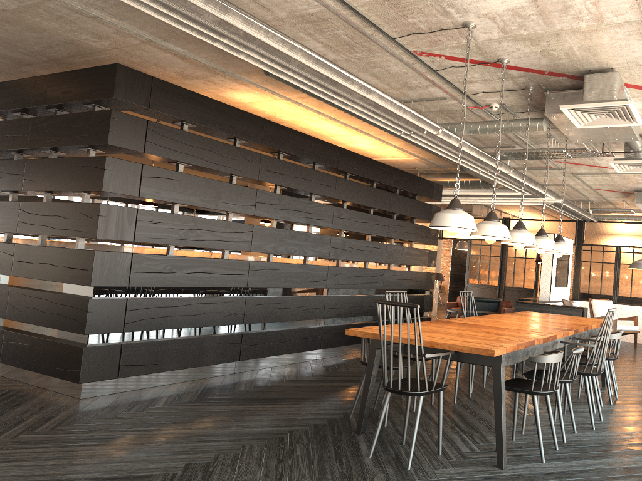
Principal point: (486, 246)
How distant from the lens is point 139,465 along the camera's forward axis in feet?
9.84

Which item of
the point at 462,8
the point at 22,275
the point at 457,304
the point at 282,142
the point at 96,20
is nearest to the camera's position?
the point at 462,8

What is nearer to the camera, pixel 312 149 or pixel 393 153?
pixel 312 149

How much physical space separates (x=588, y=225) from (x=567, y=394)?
8.75 m

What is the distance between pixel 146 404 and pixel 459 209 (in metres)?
2.99

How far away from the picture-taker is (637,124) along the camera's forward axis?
4.76m

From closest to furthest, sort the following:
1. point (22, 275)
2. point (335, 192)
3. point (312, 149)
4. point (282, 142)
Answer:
point (22, 275) < point (282, 142) < point (312, 149) < point (335, 192)

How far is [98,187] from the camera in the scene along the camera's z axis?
4234mm

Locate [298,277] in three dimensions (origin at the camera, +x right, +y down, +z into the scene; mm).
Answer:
(-2234, 380, 6192)

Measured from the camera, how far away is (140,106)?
4.47m

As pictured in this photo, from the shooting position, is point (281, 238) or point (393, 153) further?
point (393, 153)

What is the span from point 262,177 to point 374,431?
3.16 meters

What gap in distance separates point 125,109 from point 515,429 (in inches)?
171

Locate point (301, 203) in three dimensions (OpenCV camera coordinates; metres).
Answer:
(-2.19, -0.50, 6.19)

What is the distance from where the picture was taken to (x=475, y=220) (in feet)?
45.9

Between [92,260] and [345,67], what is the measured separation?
8.77ft

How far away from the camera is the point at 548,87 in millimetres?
5061

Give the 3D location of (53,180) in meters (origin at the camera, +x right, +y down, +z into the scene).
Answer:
(-3.75, -0.57, 4.52)

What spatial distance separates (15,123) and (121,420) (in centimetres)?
318

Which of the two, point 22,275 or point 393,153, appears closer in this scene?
point 22,275

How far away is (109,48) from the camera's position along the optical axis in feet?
16.1

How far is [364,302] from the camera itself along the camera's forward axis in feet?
24.2

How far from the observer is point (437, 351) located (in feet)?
11.9
